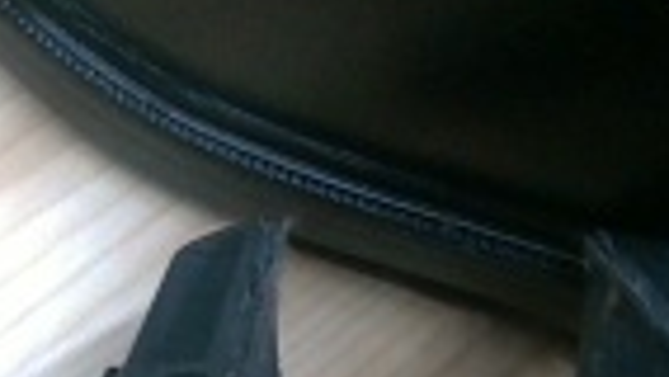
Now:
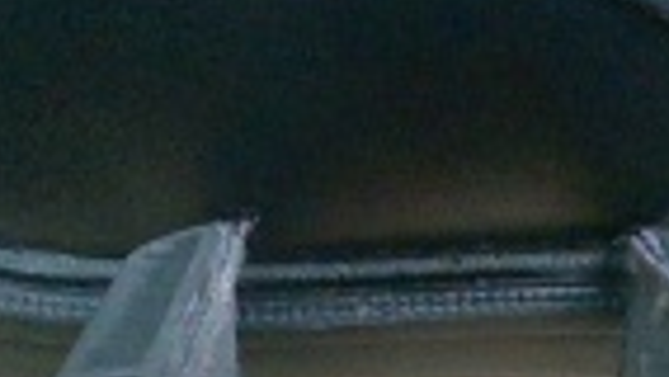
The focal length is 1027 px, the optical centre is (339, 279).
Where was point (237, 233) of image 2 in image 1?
moved
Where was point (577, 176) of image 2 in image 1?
moved
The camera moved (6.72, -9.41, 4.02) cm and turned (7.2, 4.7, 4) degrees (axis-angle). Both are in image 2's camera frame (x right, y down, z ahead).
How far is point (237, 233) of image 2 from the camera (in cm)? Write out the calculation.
In image 1: it moved, so can't triangulate
Depth by eye ≈ 10.0 cm
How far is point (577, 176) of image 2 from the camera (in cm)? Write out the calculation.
In image 1: it moved, so can't triangulate
Depth by eye ≈ 9.5 cm
